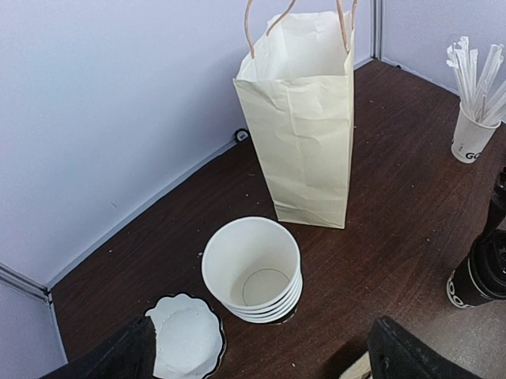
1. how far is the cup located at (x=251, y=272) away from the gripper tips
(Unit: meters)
Around 0.236 meters
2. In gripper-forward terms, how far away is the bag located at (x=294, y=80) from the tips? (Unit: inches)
Around 7.0 inches
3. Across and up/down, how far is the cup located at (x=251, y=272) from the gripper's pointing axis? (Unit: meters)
Left: 0.013 meters / down: 0.133 meters
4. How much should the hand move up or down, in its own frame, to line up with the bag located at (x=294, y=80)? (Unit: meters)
Up: 0.090 meters
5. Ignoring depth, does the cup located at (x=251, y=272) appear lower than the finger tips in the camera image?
No
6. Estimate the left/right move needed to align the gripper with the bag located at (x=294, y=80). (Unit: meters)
Right: 0.027 meters
